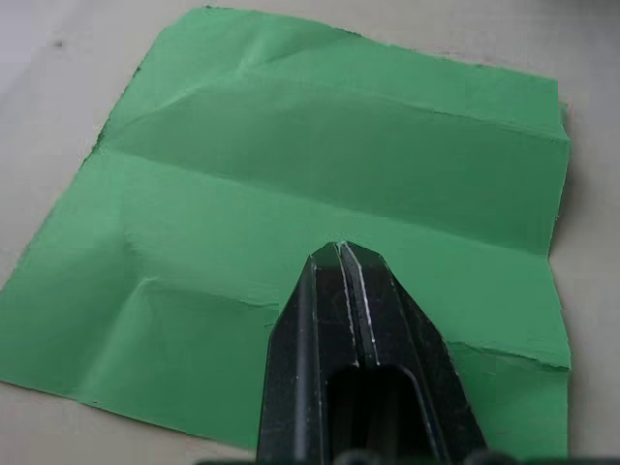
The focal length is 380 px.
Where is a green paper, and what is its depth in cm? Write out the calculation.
Pixel: (265, 138)
Edge pixels: (45, 221), (550, 239)
Apparent size = √((550 − 45)² + (239 − 221)²) = 505 px
Actual size ≈ 14.8 cm
Depth = focal length × actual size ÷ apparent size = 380 × 14.8 ÷ 505 = 11.1 cm
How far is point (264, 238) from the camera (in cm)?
10.7
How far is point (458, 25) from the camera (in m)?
0.162
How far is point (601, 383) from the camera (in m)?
0.093
